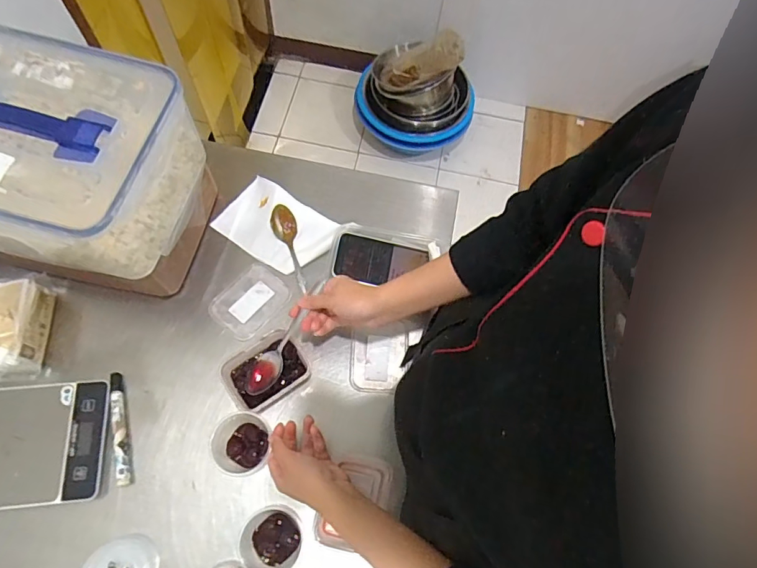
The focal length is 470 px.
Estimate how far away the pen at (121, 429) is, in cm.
61.8
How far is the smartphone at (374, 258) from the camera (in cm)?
71.3
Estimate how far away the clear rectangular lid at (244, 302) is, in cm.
69.2
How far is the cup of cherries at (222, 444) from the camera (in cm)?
60.3
